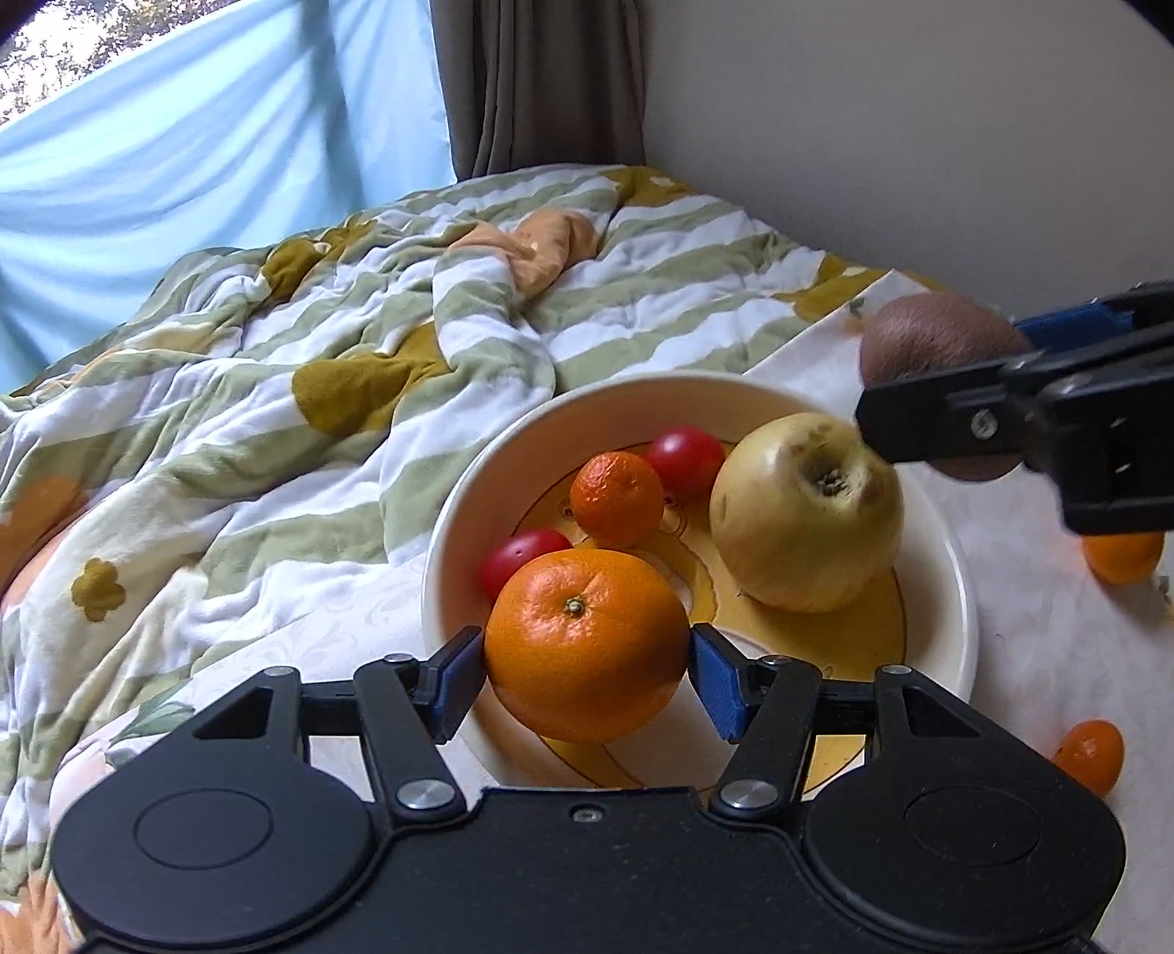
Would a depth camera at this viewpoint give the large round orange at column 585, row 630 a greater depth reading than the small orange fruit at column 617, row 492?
no

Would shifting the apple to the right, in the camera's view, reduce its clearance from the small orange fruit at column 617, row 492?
no

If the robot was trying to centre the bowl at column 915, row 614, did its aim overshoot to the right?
no

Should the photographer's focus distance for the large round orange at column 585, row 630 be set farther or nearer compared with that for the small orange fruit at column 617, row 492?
nearer

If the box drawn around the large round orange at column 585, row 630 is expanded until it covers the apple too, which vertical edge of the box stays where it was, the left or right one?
left

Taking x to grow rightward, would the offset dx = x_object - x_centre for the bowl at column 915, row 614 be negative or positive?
positive

